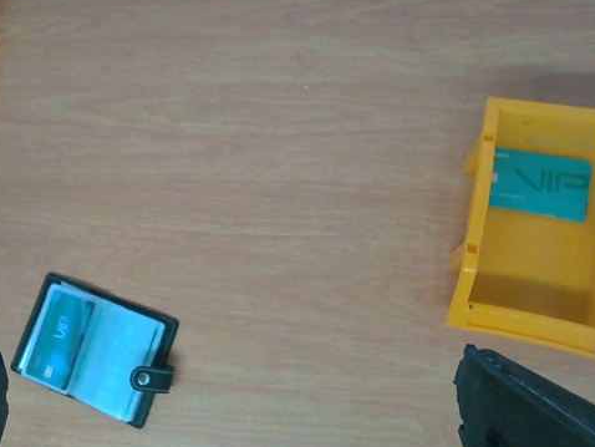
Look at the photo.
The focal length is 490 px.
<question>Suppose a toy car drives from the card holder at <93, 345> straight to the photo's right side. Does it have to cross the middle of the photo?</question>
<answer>Yes</answer>
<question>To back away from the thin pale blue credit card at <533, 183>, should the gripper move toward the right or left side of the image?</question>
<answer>Left</answer>
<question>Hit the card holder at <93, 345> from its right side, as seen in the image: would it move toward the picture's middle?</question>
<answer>No</answer>
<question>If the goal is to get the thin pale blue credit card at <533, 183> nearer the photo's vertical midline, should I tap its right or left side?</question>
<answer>Right</answer>
